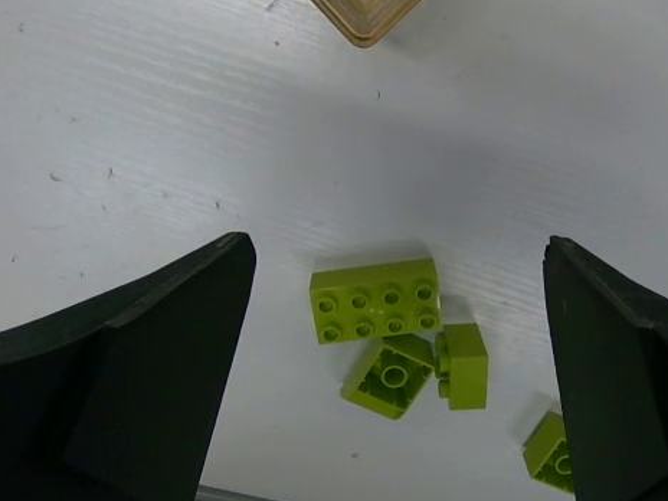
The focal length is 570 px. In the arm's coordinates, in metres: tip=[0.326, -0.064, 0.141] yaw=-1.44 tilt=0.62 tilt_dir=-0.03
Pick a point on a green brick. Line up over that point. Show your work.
Green brick: pixel (385, 300)
Spot straight below the gripper: (370, 150)
Error right in the picture ≈ 0.005 m
Error up in the picture ≈ -0.069 m
Picture right, in the arm's axes = (cos(yaw), sin(yaw)) = (cos(-1.44), sin(-1.44)) = (0.130, -0.991)
Picture up, in the arm's axes = (-sin(yaw), cos(yaw)) = (0.991, 0.130)
Move = error right · picture right + error up · picture up = 0.005 · (0.130, -0.991) + (-0.069) · (0.991, 0.130) = (-0.068, -0.014) m
Target = tip + move = (0.326, -0.064) + (-0.068, -0.014) = (0.258, -0.078) m
Length of the move = √((-0.068)² + (-0.014)²) = 0.069 m
Lined up before the move (within 0.02 m)? 0.069 ≥ 0.02, so no
